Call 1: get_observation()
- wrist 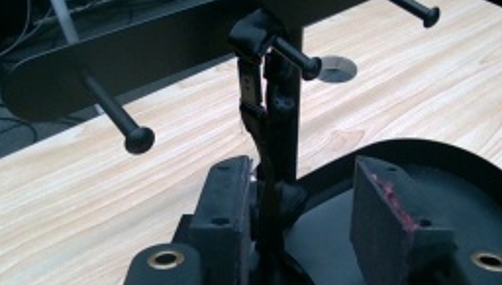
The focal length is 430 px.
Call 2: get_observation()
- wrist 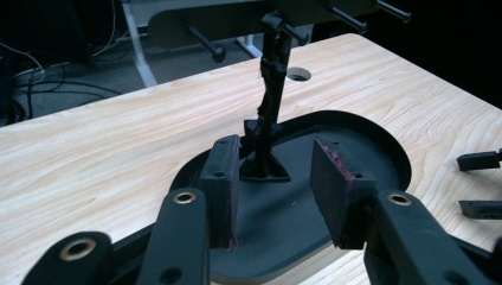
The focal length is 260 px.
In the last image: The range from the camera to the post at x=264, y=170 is twenty-three centimetres.
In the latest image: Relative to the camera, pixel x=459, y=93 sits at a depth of forty-eight centimetres.
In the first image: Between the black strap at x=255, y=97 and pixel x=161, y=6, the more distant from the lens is pixel x=161, y=6.
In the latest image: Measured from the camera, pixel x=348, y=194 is seven centimetres away.
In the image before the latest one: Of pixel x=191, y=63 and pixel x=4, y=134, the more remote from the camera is pixel x=4, y=134.
